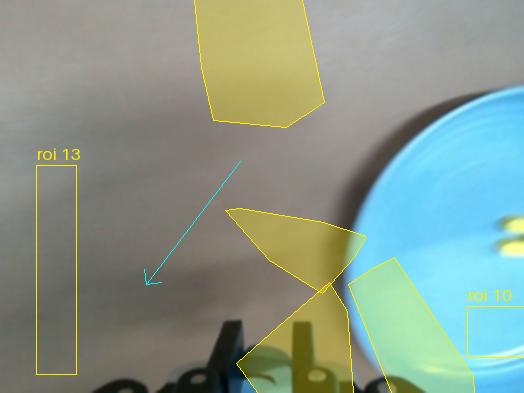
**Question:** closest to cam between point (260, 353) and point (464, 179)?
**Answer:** point (260, 353)

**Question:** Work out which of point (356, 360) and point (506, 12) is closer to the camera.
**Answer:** point (506, 12)

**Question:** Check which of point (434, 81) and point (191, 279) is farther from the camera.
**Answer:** point (191, 279)

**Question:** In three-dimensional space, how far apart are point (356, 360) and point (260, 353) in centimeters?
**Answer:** 13.8 centimeters

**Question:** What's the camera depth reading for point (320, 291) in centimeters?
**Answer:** 24.9 centimeters

